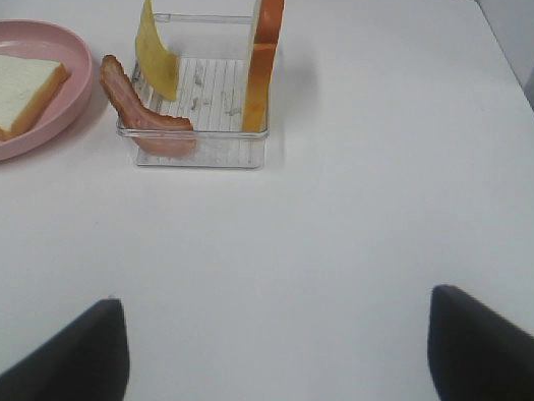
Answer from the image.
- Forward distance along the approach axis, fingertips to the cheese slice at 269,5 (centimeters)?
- Looking down the gripper's axis, the fingertips are behind the cheese slice at 269,5 by 34.7 cm.
